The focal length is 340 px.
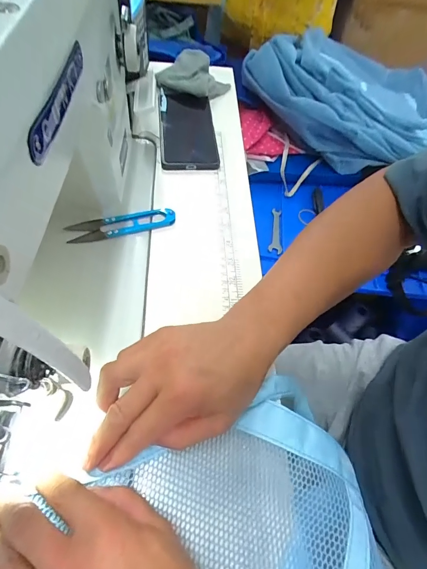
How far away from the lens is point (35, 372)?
0.170 metres

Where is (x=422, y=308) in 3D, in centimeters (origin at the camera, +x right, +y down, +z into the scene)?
(43.7, 5.1, 71.9)

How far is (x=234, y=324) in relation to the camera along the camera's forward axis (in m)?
0.278

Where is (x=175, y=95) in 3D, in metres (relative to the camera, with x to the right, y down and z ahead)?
(-0.059, -0.293, 0.533)

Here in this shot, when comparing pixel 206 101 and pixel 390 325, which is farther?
pixel 390 325

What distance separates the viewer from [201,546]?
0.235 metres

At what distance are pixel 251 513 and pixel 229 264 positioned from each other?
0.227 m

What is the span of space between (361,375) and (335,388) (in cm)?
3.7

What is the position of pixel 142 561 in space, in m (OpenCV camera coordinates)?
(-0.039, 0.154, 0.191)

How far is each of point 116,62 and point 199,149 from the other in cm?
22.0

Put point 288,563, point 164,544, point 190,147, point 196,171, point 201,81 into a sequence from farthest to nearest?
1. point 190,147
2. point 201,81
3. point 196,171
4. point 288,563
5. point 164,544

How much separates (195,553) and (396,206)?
0.328 m

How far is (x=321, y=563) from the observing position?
0.233 m

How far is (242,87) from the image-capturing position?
880 millimetres

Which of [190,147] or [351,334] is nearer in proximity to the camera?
[190,147]

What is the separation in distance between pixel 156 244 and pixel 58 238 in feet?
0.466

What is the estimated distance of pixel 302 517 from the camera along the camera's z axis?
0.808 feet

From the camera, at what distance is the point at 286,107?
802mm

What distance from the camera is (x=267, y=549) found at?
236 mm

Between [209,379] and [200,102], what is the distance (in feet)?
1.472

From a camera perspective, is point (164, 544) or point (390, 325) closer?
point (164, 544)

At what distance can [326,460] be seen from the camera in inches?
10.47

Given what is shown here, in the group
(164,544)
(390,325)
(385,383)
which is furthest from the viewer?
(390,325)
